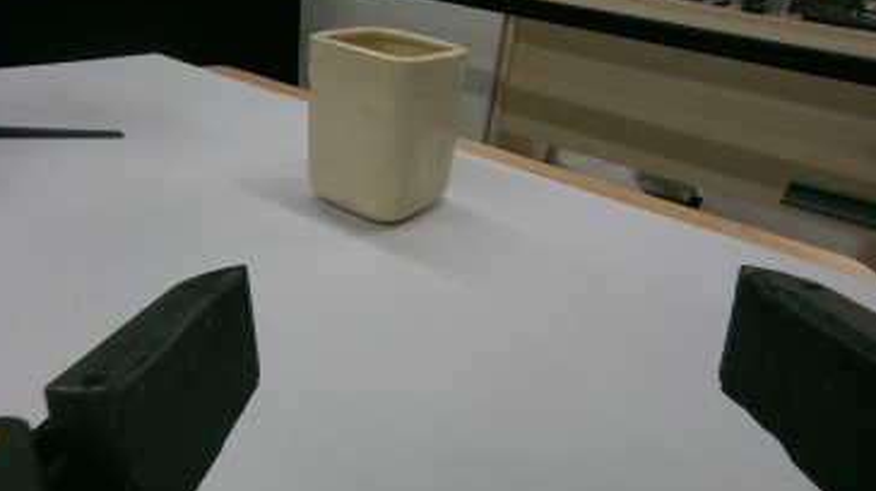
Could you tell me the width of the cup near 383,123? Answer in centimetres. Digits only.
9.6

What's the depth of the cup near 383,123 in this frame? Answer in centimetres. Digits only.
30.1

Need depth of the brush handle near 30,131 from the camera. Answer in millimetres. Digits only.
396

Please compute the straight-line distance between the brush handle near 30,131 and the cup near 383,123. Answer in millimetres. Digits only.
298

